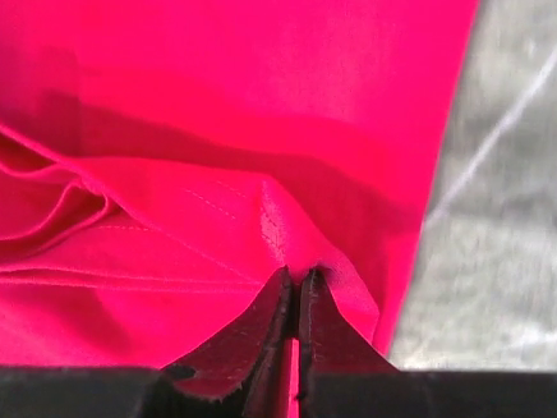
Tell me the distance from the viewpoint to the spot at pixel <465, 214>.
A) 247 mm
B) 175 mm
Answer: B) 175 mm
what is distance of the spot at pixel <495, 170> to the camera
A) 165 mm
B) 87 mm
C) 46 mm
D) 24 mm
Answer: A) 165 mm
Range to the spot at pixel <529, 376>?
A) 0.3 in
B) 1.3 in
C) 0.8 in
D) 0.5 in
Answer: B) 1.3 in
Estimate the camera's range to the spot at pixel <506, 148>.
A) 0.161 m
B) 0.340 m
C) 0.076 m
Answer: A) 0.161 m
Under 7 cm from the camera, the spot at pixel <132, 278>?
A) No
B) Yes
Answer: A) No
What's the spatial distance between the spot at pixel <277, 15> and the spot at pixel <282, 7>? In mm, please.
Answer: 3 mm.
